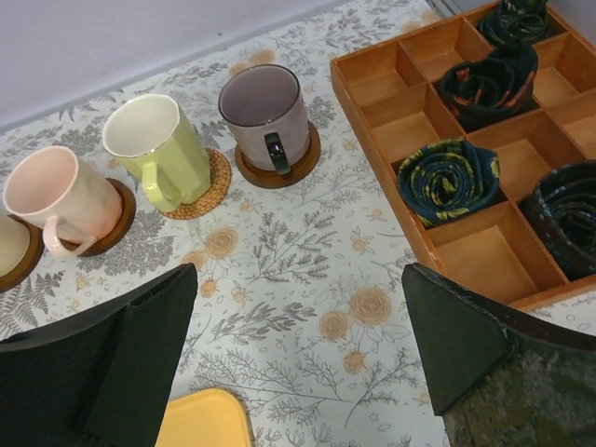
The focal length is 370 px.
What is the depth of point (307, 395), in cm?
33.3
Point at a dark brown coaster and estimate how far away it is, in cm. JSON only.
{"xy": [264, 179], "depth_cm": 43.5}
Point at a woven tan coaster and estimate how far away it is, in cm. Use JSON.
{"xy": [214, 196], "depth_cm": 44.5}
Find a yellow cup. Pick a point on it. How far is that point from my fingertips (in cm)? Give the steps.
Where the fingertips would meet: at (299, 273), depth ≈ 14.9 cm
Yellow cup: at (150, 135), depth ≈ 39.4 cm
Ahead = object depth − fingertip depth = 39.4 − 14.9 = 24.5 cm
Right of the fingertips ≈ -16.3 cm
Down from the fingertips ≈ -11.9 cm
Straight-line distance = √(ahead² + right² + down²) = √(24.5² + (-16.3)² + (-11.9)²) = 31.7 cm
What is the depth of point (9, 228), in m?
0.442
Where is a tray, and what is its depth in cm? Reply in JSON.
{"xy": [489, 250], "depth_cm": 35.7}
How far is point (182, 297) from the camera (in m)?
0.133
